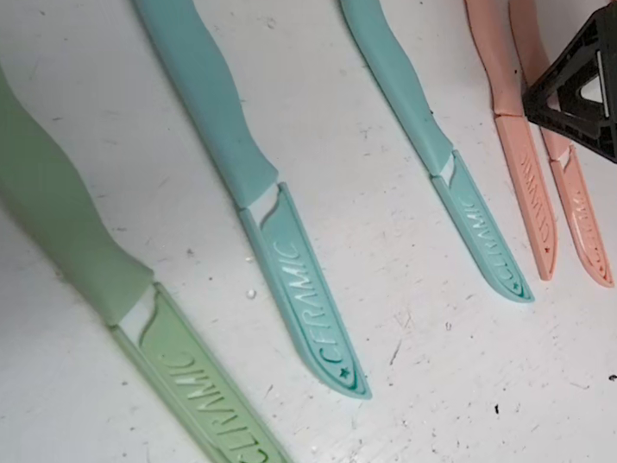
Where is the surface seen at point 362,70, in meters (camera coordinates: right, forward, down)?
(0.025, 0.260, -0.066)

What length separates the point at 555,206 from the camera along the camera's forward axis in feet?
1.02

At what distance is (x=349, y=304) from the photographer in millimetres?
243

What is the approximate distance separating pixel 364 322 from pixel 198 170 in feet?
0.28

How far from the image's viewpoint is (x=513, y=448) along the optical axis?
27.5 cm

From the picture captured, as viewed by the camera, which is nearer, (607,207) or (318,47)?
(318,47)

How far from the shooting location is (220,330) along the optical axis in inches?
8.63

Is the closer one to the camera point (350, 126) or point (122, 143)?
point (122, 143)

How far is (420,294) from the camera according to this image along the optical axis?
260 mm

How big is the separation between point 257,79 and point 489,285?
14.0 cm

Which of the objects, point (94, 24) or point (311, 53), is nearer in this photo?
point (94, 24)

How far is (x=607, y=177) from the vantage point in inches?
13.36

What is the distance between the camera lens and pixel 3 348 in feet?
0.63

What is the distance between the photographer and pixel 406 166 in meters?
0.27

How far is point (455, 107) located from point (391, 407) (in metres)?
0.14

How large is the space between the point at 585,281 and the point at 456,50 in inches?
5.77

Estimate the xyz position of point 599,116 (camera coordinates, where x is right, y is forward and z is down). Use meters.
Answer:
(0.142, 0.263, -0.055)

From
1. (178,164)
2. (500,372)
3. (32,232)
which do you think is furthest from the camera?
(500,372)

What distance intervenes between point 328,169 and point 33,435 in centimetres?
12.7

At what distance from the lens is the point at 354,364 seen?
236 mm

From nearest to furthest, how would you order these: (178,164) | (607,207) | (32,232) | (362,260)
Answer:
(32,232), (178,164), (362,260), (607,207)

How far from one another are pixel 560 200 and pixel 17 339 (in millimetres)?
258

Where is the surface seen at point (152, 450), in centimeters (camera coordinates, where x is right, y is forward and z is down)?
(-4.6, 20.5, 6.6)
